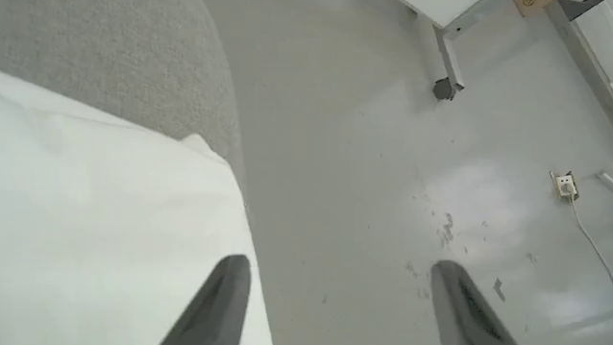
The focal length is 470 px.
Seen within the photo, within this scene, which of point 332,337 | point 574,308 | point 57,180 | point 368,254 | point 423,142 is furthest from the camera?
point 574,308

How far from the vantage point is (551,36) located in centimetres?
239.0

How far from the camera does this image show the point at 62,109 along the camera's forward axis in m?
0.203

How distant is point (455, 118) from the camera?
4.325 ft

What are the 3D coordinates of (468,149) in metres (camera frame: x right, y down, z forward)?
(0.442, -0.062, 1.290)

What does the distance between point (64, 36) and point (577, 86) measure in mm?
2562

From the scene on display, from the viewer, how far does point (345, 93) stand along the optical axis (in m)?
1.029

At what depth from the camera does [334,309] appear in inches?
29.36

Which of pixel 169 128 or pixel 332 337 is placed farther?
pixel 332 337

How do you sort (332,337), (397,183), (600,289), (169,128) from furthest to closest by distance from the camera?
(600,289)
(397,183)
(332,337)
(169,128)

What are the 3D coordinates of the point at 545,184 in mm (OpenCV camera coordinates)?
(794, 38, 1550)

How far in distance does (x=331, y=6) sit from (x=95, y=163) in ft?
3.442

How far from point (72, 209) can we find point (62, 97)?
0.069m

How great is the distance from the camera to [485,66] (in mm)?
1627

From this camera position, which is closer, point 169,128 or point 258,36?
point 169,128

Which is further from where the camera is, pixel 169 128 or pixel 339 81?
pixel 339 81

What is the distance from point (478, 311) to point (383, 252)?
81.6 centimetres

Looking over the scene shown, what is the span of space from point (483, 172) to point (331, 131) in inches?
22.24

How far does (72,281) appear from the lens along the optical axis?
14.7cm

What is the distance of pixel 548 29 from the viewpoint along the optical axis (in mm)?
2390

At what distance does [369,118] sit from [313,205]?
1.022ft

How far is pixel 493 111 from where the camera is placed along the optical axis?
1.516 m

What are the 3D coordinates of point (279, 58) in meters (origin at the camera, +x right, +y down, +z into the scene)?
(-0.050, -0.216, 0.936)
